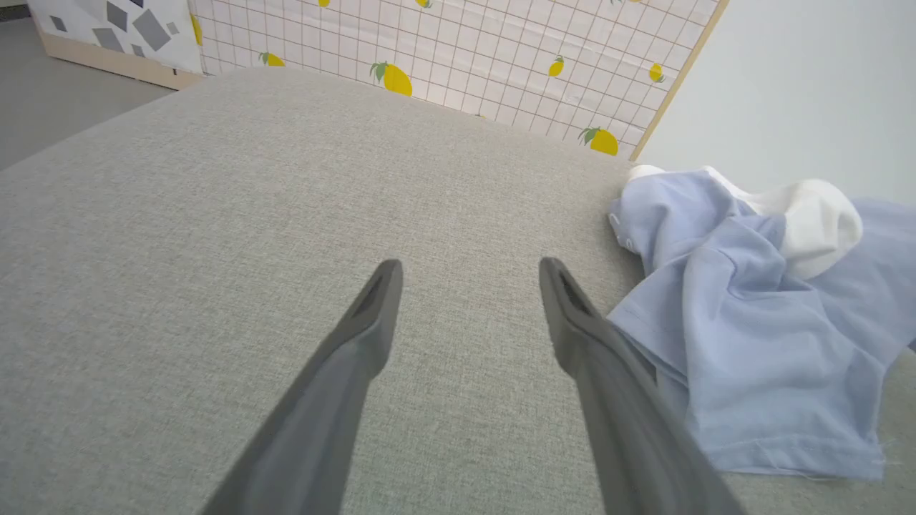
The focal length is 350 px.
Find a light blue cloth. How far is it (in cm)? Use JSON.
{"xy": [771, 345], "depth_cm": 18.6}
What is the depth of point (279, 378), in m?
0.162
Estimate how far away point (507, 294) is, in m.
0.221
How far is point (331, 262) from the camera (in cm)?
21.0
